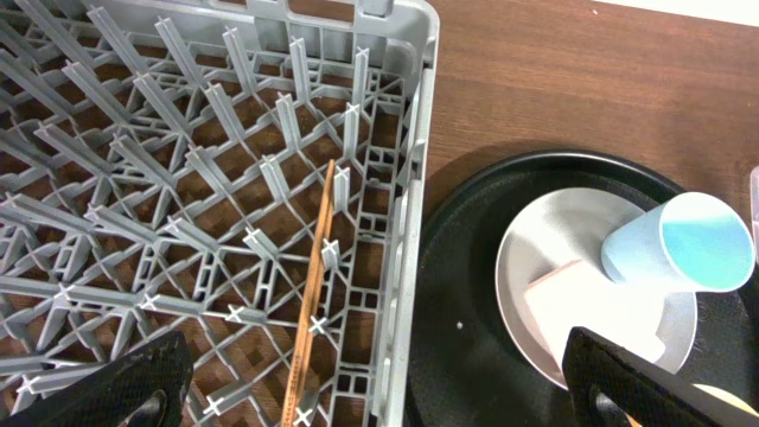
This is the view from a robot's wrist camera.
Is 10 centimeters more than the distance from the fingertips to the chopstick? Answer yes or no.
=> No
